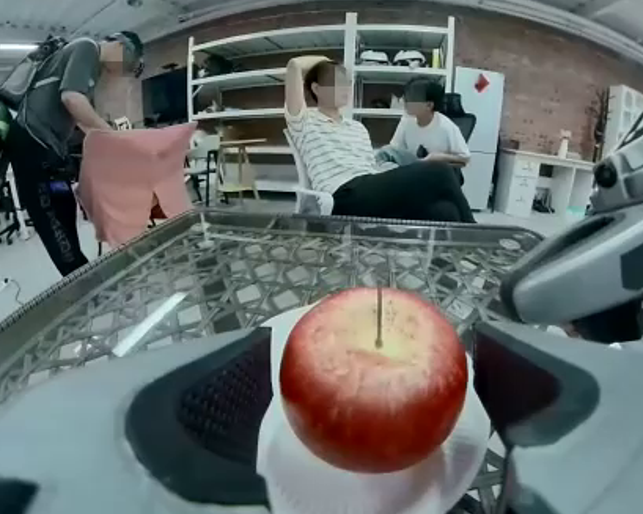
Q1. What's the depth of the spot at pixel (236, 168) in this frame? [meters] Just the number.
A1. 3.4

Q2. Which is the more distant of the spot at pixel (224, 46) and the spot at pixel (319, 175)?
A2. spot at pixel (224, 46)

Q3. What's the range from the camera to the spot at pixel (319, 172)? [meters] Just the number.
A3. 1.1

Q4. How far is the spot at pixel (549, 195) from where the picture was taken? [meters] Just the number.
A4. 2.2

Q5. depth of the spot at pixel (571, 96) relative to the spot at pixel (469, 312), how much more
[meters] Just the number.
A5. 1.4

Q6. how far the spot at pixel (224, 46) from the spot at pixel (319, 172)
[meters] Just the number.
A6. 2.7

